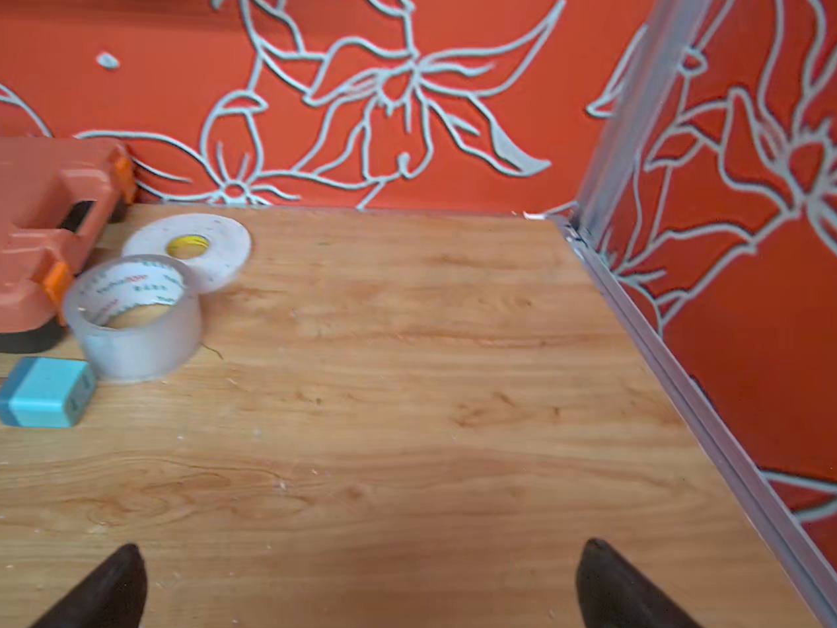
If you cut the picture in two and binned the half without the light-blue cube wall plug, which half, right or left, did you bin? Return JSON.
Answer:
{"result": "right"}
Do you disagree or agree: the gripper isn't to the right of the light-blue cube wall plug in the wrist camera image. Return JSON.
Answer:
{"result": "disagree"}
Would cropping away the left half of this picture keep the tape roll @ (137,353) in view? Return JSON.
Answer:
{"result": "no"}
